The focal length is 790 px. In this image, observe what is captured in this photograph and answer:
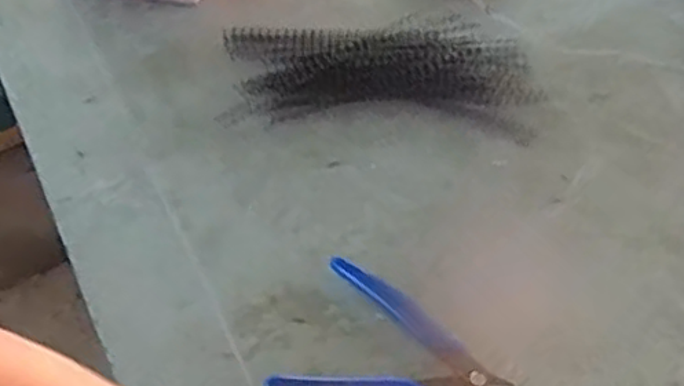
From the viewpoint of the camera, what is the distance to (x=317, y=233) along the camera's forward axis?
0.499 metres

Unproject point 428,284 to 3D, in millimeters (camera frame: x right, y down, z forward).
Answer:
(52, 55, 474)

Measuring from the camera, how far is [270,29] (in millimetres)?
579

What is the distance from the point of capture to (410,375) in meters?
0.440

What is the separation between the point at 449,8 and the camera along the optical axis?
594mm

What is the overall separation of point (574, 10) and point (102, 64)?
0.358 metres

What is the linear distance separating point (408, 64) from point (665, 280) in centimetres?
22.1

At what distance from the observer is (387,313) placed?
1.514 feet

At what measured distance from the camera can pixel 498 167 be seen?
517 millimetres

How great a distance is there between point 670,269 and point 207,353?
0.283m

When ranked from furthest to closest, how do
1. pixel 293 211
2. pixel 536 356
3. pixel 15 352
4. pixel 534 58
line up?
1. pixel 534 58
2. pixel 293 211
3. pixel 536 356
4. pixel 15 352

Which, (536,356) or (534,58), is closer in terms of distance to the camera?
(536,356)

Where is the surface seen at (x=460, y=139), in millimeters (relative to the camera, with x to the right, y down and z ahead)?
(79, -36, 530)

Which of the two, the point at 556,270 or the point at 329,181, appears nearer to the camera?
the point at 556,270

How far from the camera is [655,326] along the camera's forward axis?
456 mm

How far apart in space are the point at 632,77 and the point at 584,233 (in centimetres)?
14.5

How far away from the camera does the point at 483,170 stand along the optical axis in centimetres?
51.6

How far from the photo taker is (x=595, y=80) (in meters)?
0.561

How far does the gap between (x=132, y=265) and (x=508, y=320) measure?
23.1 centimetres

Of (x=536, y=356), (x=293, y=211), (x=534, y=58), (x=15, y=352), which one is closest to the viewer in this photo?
(x=15, y=352)

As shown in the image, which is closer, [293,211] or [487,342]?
[487,342]

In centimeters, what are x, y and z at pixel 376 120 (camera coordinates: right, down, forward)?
(2.3, -4.9, 53.9)

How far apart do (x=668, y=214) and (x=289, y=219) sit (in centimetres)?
24.1
